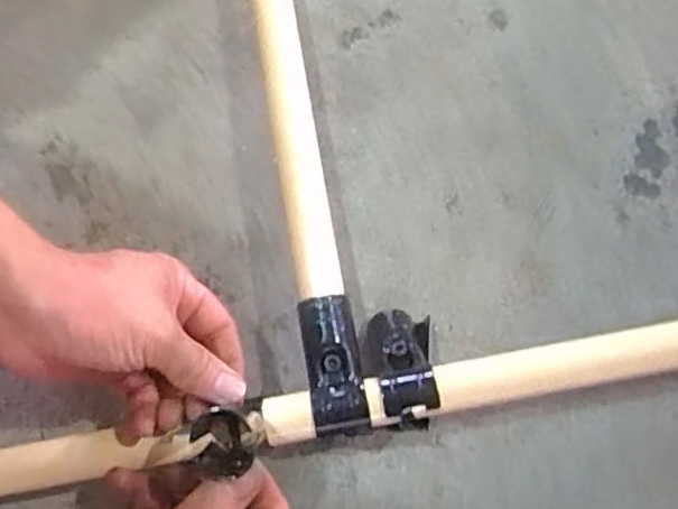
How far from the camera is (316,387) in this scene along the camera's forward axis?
16.46 inches

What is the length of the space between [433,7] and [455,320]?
0.763ft

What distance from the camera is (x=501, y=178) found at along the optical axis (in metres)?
0.503

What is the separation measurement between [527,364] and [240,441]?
0.172m

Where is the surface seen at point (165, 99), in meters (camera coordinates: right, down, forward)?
(-0.124, -0.110, 0.510)

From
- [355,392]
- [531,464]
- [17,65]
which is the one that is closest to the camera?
[355,392]

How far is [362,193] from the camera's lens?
497 millimetres

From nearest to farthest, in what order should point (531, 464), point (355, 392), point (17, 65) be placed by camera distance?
point (355, 392) < point (531, 464) < point (17, 65)

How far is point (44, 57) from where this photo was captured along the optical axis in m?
0.520

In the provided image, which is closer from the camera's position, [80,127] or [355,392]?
[355,392]

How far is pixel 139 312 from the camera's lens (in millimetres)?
350

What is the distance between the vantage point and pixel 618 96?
0.520 metres

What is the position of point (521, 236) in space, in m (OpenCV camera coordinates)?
(0.127, -0.013, 0.498)

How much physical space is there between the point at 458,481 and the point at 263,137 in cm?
26.6

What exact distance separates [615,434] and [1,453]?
0.382 meters

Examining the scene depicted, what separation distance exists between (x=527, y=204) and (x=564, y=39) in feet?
0.421

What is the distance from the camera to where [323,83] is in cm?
51.0

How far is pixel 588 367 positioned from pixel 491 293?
0.089 metres

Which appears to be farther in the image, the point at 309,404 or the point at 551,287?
the point at 551,287

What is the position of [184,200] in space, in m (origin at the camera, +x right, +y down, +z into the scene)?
(-0.107, -0.037, 0.494)

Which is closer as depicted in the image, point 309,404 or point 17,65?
point 309,404

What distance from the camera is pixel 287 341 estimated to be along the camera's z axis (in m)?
0.476

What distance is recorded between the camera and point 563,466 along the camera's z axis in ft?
1.535
